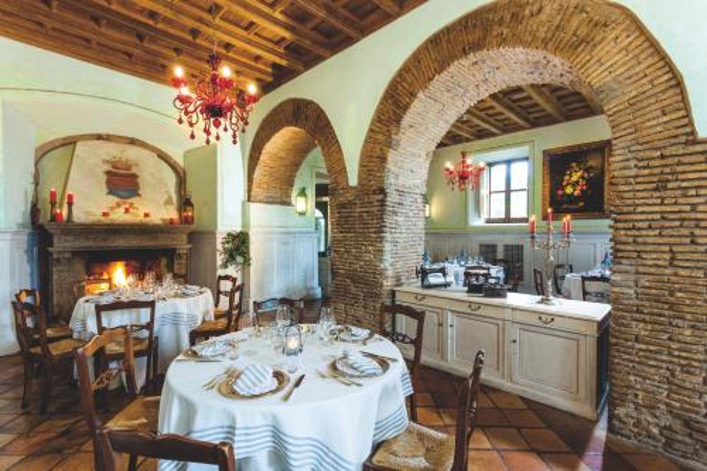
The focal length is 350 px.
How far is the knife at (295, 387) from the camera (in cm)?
166.8
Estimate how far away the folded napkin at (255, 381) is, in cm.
166.1
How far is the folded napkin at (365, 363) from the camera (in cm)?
187.6
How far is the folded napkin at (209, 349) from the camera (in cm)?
214.6
